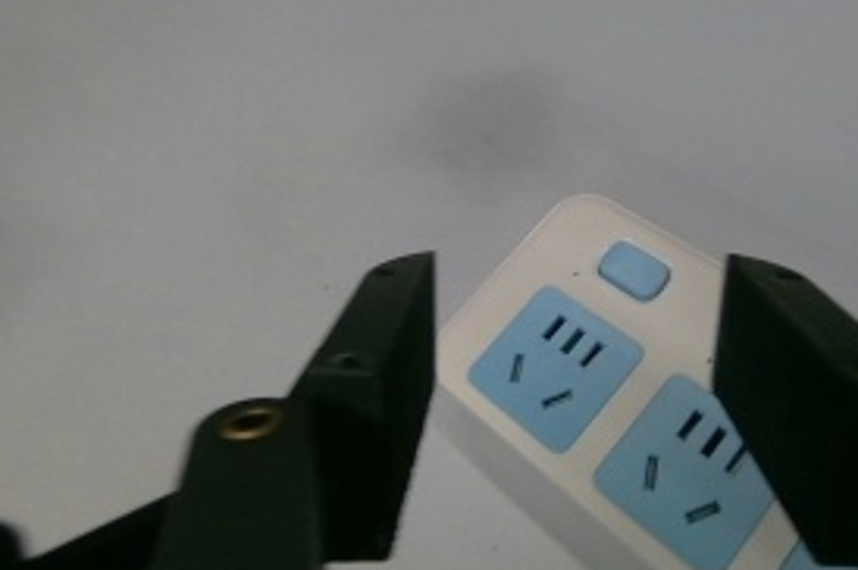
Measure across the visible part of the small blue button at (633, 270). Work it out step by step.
True size ≈ 1.7 cm
Edge pixels: (609, 254), (661, 289)
Size in pixels = √((661 − 609)² + (289 − 254)²) = 63 px
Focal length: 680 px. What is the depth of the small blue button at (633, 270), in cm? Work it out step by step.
Distance from the camera = focal length × true size / size in pixels = 680 × 1.7 / 63 = 18.3 cm
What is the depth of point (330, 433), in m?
0.070
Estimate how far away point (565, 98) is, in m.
0.254
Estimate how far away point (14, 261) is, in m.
0.285
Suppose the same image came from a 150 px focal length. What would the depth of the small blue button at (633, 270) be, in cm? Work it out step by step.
Distance from the camera = focal length × true size / size in pixels = 150 × 1.7 / 63 = 4.0 cm
